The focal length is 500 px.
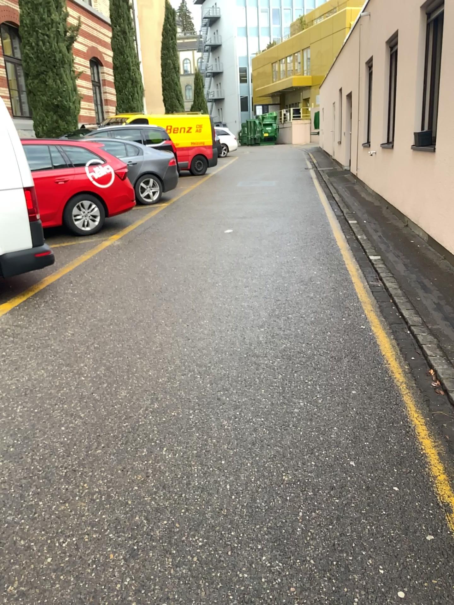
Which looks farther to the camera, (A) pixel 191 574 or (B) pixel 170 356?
(B) pixel 170 356

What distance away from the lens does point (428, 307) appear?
4.05m

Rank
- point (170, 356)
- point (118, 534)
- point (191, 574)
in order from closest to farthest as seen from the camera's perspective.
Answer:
1. point (191, 574)
2. point (118, 534)
3. point (170, 356)

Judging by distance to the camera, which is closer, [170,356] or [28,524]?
[28,524]

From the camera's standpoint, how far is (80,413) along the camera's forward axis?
288 centimetres

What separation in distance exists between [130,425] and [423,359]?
1987 millimetres

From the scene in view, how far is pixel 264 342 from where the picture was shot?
3740mm

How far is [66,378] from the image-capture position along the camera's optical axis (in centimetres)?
329

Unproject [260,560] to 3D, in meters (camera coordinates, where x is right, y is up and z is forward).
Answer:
(0.13, -0.98, 1.87)

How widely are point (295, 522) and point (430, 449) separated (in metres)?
0.86

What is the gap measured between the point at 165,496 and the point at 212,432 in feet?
1.72

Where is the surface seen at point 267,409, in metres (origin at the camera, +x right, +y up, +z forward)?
(0.24, -0.65, 2.88)

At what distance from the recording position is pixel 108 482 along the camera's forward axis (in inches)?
90.8

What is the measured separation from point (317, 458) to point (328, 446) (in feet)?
0.39

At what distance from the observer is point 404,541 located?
1.94m

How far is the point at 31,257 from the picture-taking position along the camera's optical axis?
4.82 m

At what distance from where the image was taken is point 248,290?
478cm

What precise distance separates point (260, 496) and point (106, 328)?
7.35 ft

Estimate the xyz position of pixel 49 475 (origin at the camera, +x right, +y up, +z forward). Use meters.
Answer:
(-0.83, -0.84, 2.37)

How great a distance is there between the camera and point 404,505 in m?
2.12

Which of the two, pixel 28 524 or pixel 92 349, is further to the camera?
pixel 92 349

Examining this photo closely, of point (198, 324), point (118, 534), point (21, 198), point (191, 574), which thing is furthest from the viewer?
point (21, 198)

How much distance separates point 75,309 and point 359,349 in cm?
247
